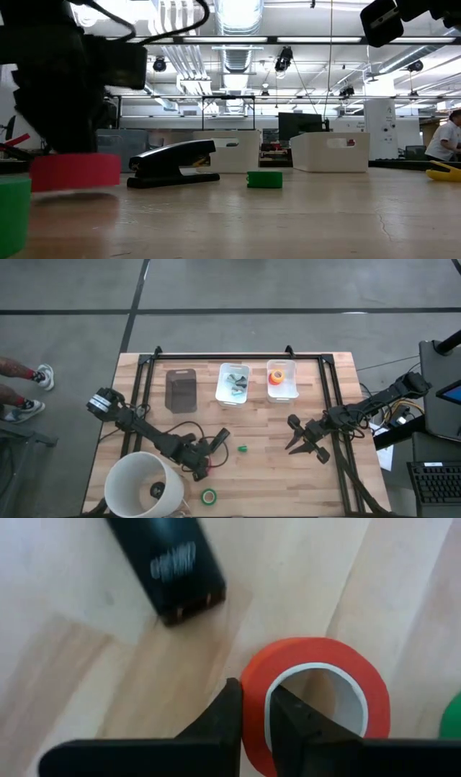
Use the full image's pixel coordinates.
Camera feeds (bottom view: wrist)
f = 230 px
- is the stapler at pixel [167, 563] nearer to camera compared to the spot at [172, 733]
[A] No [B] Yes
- [B] Yes
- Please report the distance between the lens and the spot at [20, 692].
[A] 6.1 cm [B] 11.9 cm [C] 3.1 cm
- [B] 11.9 cm
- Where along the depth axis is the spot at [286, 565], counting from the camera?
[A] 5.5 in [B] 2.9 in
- [A] 5.5 in
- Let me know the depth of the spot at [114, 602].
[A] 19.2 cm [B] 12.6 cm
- [B] 12.6 cm
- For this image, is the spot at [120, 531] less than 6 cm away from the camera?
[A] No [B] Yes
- [A] No
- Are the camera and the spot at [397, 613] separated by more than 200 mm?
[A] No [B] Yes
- [A] No
